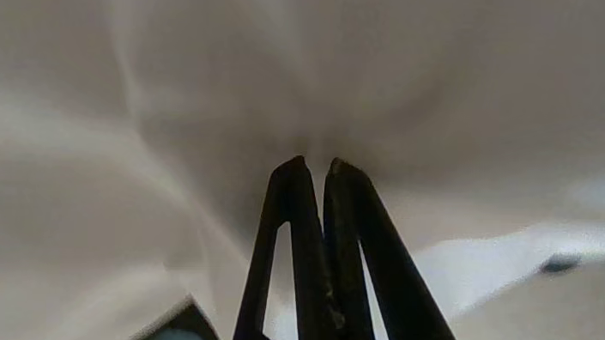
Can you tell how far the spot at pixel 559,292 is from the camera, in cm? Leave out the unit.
81.1
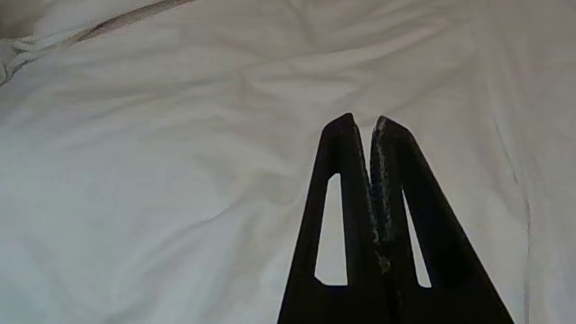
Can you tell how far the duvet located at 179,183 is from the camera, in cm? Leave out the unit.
38.7
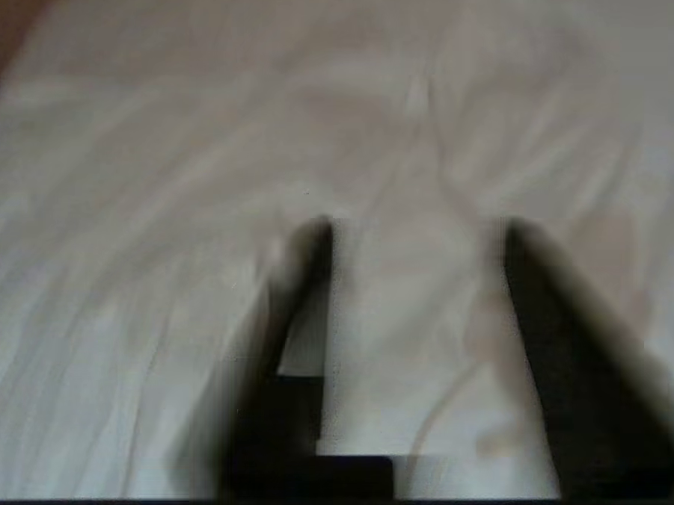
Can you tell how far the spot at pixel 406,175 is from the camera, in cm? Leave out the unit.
51.3
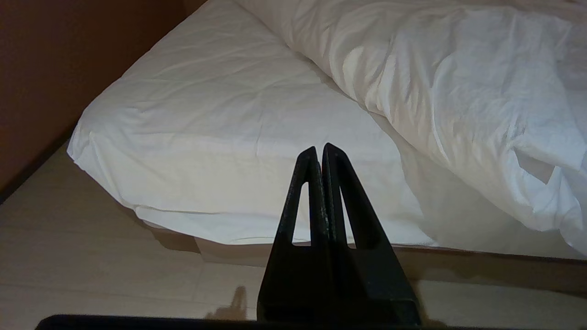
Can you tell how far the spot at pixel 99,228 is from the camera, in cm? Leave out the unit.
103.6
